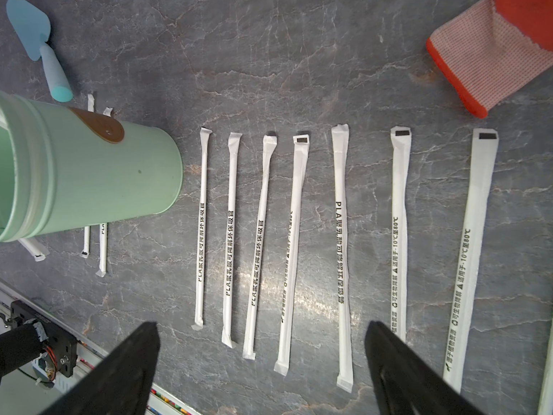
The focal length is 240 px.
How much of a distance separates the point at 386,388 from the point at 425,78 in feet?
0.68

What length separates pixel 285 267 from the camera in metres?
0.26

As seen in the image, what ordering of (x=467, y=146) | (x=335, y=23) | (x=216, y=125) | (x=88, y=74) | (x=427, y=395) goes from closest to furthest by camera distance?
1. (x=427, y=395)
2. (x=467, y=146)
3. (x=335, y=23)
4. (x=216, y=125)
5. (x=88, y=74)

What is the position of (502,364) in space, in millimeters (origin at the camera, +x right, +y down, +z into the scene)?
(173, 113, 204)

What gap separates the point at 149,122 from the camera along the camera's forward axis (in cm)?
29.9

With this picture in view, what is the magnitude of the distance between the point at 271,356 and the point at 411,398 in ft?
0.75

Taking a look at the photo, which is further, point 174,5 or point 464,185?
point 174,5

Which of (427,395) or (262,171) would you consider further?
(262,171)

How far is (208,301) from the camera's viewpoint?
0.965ft

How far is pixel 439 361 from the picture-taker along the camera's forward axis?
21.8cm

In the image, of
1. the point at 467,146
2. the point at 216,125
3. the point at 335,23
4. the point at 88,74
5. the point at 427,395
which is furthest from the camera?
the point at 88,74

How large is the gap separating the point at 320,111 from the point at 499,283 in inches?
7.49

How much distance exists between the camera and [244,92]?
0.25m

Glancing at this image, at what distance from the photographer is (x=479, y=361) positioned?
20.8cm

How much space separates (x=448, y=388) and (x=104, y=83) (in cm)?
43.4

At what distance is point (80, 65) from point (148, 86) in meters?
0.14

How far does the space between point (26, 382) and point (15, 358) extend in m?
0.16

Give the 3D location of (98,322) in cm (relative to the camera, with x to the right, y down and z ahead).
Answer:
(-28.6, 17.2, 37.4)

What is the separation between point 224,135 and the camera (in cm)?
26.4

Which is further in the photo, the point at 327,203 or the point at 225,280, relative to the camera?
the point at 225,280

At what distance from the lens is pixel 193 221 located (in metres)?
0.29

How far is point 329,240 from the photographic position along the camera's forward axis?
0.781 feet

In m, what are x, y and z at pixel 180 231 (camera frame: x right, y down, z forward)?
(-0.122, 0.028, 0.298)
